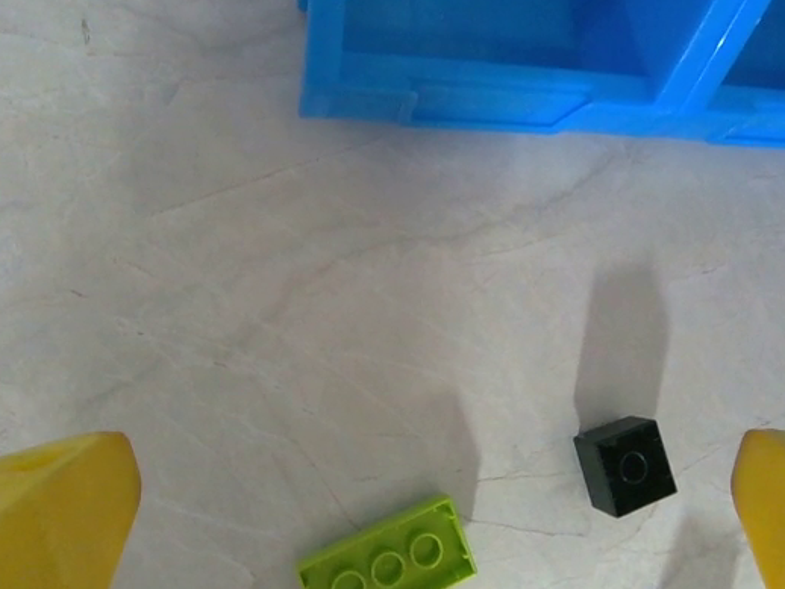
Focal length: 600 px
If the arm must approach the lime brick located at (388, 571) from the side without crossing over the black cube located at (625, 465) in the image, should it come from the right or left?
Answer:
left
If the gripper drifted off the lime brick located at (388, 571) and ended up over the black cube located at (625, 465), which way did it drift, left or right?
Answer:
right
Treating the image as a 2D array with row 0 at the bottom, is the black cube located at (625, 465) in a higher-numbered row than the lime brick located at (388, 571)?
Answer:
yes
